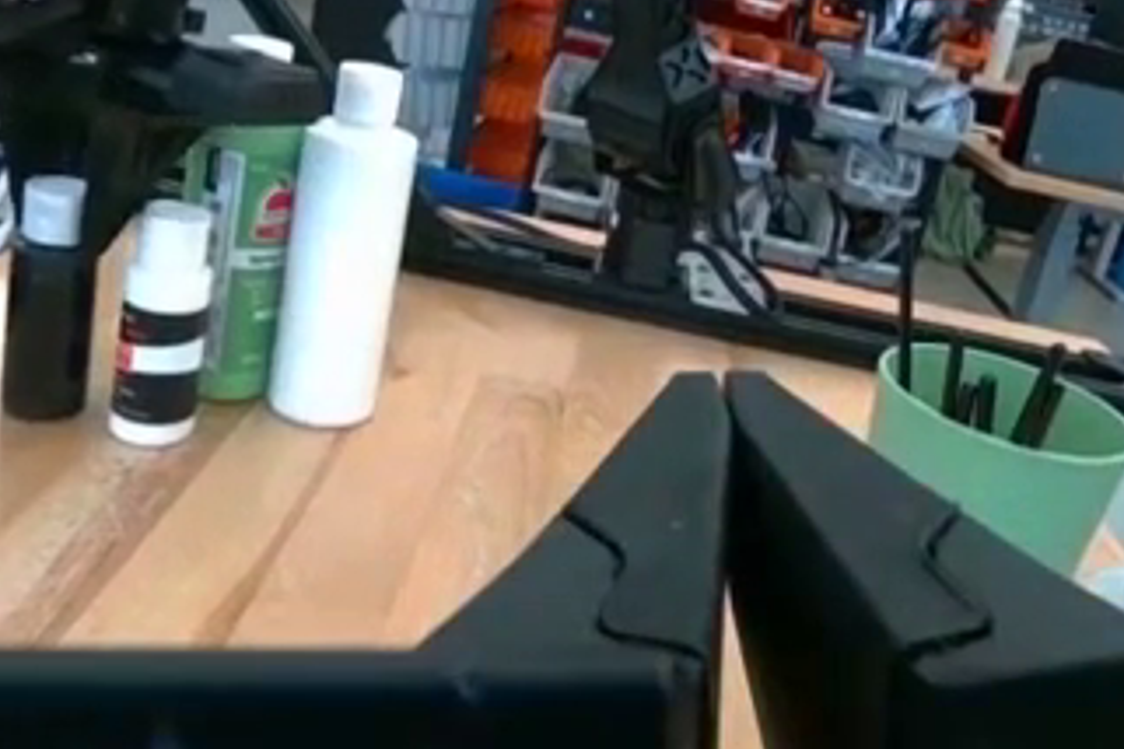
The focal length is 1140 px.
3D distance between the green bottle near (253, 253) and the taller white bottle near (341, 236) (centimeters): 3.8
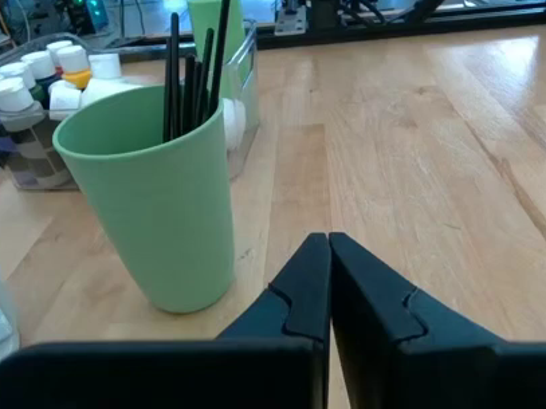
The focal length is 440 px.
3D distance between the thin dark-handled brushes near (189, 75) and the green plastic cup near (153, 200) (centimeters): 7.7
